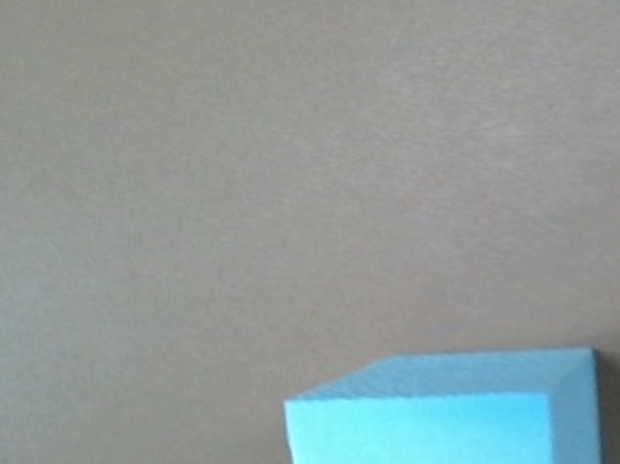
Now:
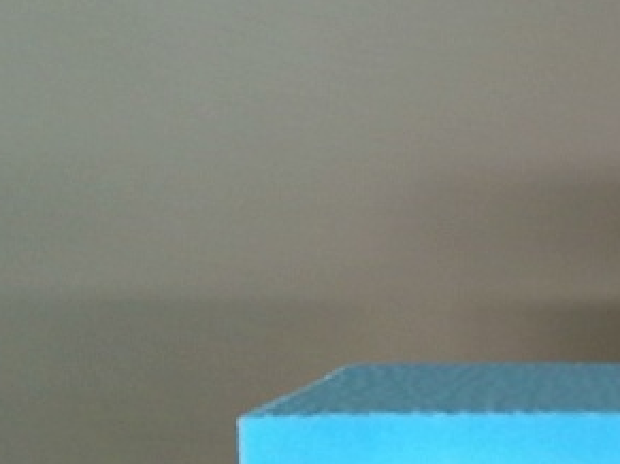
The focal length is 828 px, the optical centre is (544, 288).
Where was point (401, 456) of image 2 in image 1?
moved
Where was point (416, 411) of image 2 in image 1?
moved
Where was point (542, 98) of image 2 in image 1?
out of view
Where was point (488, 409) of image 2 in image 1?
moved
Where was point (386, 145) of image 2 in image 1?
out of view
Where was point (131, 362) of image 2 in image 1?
out of view
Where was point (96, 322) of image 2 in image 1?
out of view
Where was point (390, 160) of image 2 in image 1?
out of view
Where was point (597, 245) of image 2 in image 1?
out of view
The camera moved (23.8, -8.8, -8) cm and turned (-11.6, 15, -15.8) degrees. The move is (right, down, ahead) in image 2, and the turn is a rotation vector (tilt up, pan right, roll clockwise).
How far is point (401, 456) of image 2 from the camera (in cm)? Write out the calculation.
Same point in image 1: it moved, so can't triangulate
Depth by eye ≈ 11.1 cm
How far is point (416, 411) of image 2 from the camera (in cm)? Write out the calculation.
Same point in image 1: it moved, so can't triangulate
Depth by eye ≈ 11.3 cm
